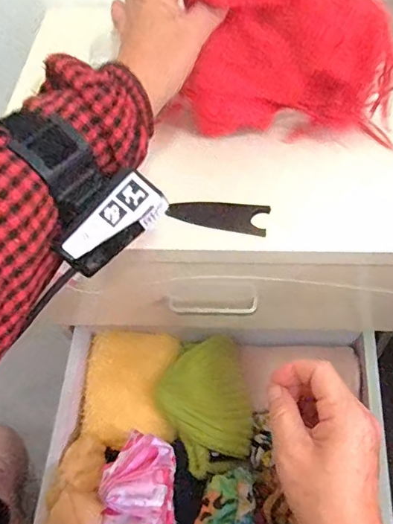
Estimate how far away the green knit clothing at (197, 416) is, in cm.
61.9
